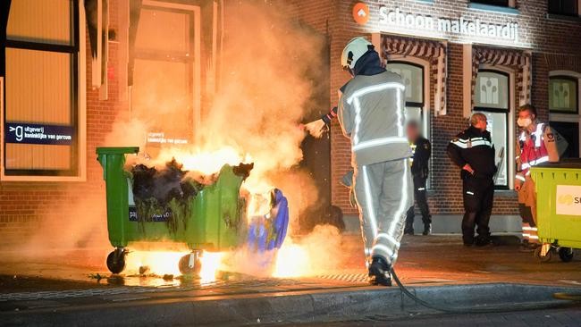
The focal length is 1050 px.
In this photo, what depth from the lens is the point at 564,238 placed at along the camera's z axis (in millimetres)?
11844

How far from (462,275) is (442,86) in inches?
414

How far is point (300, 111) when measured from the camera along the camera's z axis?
17.2 meters

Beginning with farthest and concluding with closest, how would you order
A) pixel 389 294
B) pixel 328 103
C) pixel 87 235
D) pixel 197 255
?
pixel 328 103 → pixel 87 235 → pixel 197 255 → pixel 389 294

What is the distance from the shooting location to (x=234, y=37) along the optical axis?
16.3 m

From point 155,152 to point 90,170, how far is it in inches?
45.0

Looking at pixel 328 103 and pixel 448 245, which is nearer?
pixel 448 245

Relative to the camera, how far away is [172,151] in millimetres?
9656

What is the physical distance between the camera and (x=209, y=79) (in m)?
16.3

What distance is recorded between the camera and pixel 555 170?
465 inches

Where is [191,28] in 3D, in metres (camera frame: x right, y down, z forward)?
(-1.54, -2.11, 16.38)

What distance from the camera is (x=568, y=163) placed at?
1170cm

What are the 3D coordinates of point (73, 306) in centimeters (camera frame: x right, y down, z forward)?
(-137, 90, 665)

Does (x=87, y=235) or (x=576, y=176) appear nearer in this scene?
(x=576, y=176)

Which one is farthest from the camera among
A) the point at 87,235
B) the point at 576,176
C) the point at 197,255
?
the point at 87,235

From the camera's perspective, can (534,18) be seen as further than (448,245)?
Yes

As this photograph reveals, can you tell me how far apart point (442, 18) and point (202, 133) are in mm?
6315

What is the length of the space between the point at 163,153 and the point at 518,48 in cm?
1300

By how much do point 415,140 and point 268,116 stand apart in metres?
4.67

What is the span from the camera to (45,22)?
14820mm

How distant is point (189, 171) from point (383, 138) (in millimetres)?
1965

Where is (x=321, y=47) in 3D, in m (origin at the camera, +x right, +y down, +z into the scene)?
(0.54, -2.04, 18.55)

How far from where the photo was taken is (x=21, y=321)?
620 cm
